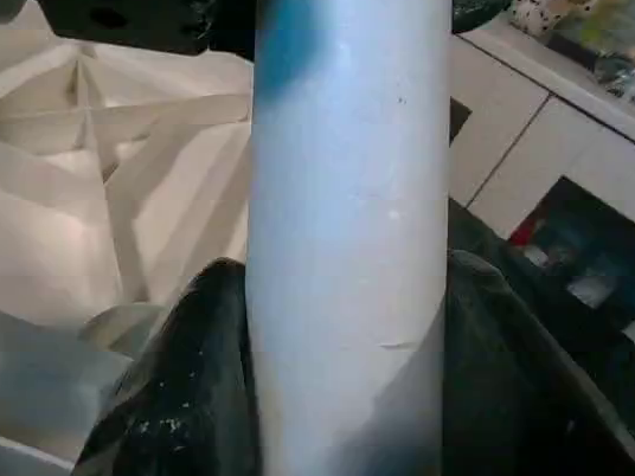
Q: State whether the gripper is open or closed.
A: Closed around an object
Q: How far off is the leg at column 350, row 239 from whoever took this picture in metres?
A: 0.082 m.
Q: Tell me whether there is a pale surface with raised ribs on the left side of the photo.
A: Yes, a pale surface with raised ribs is on the left.
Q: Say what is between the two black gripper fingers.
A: A white cylindrical tube
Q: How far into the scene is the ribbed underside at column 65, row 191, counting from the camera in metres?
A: 0.314 m.
